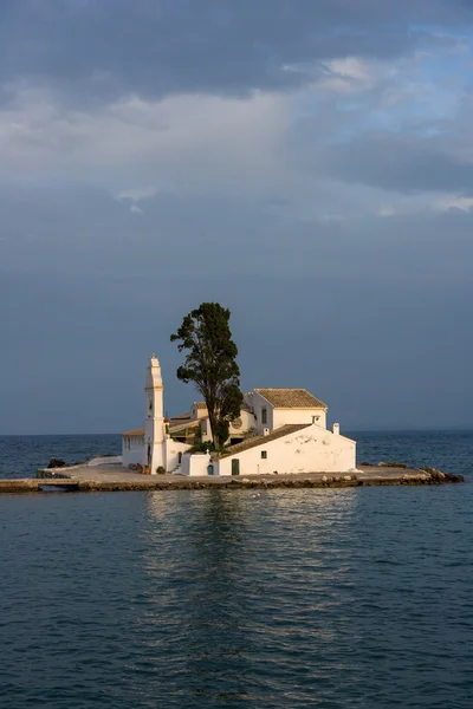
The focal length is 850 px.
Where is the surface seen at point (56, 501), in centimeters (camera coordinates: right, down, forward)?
(-1196, 976, 5638)

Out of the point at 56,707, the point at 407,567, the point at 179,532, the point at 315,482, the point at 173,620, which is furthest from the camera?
the point at 315,482

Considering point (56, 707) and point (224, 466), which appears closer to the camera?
point (56, 707)

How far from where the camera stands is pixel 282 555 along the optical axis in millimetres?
35375

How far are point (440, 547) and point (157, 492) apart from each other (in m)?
25.4

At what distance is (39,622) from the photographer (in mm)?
25703

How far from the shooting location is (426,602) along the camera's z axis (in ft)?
91.0

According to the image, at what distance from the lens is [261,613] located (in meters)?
26.4

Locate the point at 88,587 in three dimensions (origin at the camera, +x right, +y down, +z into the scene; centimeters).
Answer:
(-525, 826, 3008)

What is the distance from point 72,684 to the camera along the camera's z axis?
20297 millimetres

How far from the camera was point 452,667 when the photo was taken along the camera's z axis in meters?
21.3

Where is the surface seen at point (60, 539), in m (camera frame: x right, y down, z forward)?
(-8.44, 8.89, 40.84)

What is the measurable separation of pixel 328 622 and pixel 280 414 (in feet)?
145

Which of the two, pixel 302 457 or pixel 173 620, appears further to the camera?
pixel 302 457

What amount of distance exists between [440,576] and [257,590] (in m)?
7.33

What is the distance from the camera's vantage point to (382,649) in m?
22.7

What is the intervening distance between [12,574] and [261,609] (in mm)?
11076

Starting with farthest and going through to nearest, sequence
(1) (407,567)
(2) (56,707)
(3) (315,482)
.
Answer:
(3) (315,482) > (1) (407,567) > (2) (56,707)

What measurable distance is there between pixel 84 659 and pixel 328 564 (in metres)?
14.1

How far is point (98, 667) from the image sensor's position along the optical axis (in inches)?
847

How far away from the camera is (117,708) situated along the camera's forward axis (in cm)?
1880

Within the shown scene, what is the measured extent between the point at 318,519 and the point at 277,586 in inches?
627
